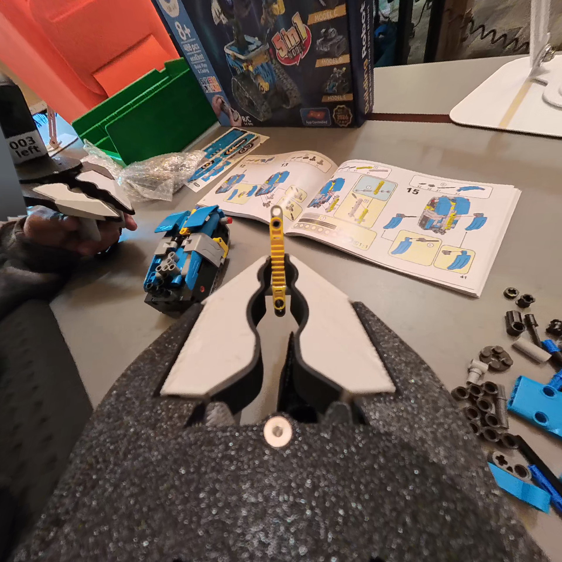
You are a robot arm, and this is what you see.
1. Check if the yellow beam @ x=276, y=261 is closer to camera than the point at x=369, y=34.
Yes
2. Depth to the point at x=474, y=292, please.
I'd say 7.0 inches.
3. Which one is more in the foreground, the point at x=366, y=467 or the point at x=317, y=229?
The closer one is the point at x=366, y=467.
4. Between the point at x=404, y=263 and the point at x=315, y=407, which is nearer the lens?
It looks like the point at x=315, y=407 is nearer.
